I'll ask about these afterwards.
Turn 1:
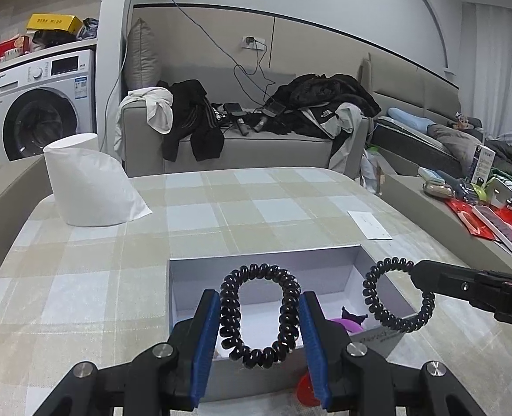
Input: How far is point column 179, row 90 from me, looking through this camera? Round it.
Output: 1.3 m.
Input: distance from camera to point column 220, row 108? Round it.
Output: 1.4 m.
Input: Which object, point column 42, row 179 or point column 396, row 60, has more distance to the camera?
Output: Point column 396, row 60.
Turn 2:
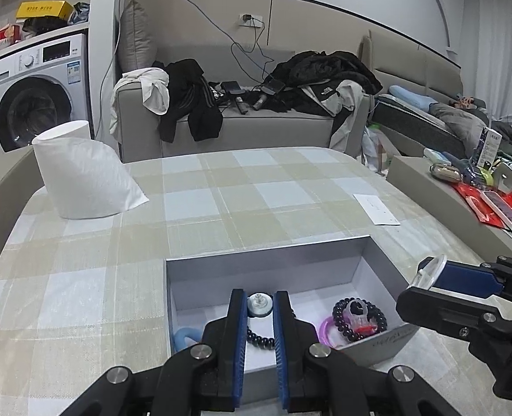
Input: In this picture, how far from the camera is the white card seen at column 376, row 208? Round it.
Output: 0.4 m.
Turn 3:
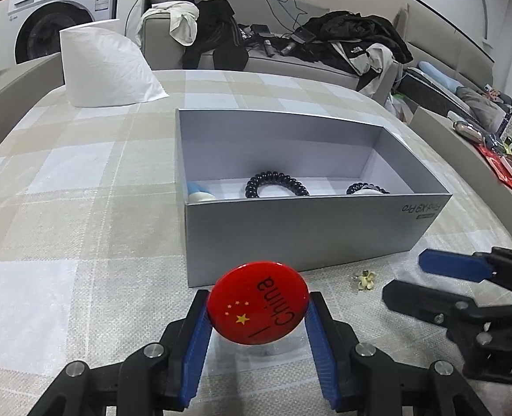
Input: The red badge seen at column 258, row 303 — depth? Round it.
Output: 0.1 m.
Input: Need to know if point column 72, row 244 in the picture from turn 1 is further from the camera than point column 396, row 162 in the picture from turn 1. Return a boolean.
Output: False
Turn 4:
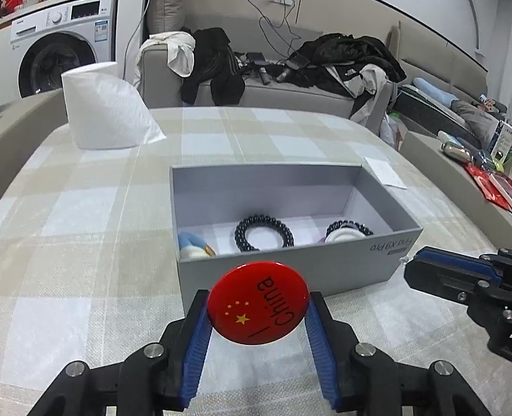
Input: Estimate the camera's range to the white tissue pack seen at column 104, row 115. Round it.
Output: 0.3 m.
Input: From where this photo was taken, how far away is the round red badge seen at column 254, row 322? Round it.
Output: 0.1 m.
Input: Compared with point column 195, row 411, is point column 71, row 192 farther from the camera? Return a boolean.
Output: True
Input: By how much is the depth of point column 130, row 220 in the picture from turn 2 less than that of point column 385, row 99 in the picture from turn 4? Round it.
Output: 1.0 m.
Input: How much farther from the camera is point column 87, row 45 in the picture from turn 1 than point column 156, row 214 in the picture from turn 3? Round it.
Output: 0.8 m.
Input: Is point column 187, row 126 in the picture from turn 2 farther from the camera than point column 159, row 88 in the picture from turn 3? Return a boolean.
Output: True
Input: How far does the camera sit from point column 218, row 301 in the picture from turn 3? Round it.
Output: 0.1 m.
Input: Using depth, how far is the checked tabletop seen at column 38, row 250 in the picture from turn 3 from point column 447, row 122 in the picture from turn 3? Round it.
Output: 0.7 m.
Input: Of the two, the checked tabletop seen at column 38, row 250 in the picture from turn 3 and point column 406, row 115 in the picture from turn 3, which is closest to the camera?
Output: The checked tabletop seen at column 38, row 250 in the picture from turn 3.
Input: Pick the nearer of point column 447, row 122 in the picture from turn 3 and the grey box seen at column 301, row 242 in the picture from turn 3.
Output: The grey box seen at column 301, row 242 in the picture from turn 3.
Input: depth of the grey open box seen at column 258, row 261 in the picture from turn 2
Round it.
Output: 0.2 m.
